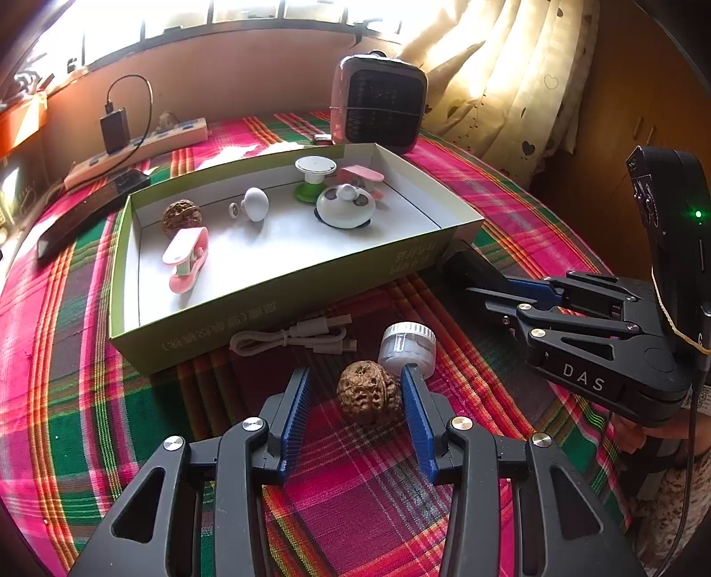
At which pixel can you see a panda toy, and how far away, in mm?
(344, 208), 195 mm

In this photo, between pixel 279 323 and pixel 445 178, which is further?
pixel 445 178

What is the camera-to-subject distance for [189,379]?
0.115 meters

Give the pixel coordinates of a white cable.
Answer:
[295, 339]

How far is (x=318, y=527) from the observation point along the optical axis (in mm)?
84

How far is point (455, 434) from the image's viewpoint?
7.2cm

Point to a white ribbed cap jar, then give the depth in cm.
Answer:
(407, 349), 11.8 cm

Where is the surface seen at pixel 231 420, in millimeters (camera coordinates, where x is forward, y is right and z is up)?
(108, -57, -54)

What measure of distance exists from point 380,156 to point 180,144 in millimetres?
296

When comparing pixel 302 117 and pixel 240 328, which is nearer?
pixel 240 328

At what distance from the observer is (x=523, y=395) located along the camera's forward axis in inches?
5.35

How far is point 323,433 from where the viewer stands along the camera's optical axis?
0.112 metres

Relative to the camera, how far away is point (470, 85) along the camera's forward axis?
0.462 metres

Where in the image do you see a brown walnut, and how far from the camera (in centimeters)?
[368,392], 10.5 centimeters

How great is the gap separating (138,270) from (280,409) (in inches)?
6.01

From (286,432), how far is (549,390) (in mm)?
163

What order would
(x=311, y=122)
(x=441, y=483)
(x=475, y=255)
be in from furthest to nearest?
(x=311, y=122), (x=475, y=255), (x=441, y=483)

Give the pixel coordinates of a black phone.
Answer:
(89, 213)

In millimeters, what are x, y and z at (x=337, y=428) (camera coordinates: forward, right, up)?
(115, -8, -57)

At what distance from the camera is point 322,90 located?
1.501 feet

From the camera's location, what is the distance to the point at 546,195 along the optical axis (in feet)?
2.535

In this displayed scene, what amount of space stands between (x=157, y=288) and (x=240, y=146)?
0.255 metres
